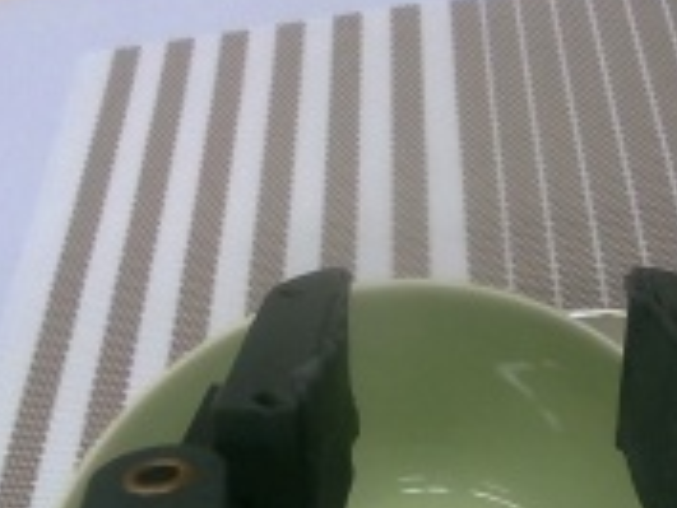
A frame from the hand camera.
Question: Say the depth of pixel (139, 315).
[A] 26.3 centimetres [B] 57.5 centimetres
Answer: A

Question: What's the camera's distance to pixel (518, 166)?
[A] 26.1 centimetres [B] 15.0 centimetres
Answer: A

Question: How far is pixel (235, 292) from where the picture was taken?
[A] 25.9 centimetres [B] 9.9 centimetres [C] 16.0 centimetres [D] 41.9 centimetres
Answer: A

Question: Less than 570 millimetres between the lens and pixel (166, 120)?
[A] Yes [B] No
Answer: A

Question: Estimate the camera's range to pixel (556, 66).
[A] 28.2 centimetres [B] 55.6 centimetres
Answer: A

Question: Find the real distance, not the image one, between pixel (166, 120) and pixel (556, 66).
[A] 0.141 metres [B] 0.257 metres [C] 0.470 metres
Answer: A

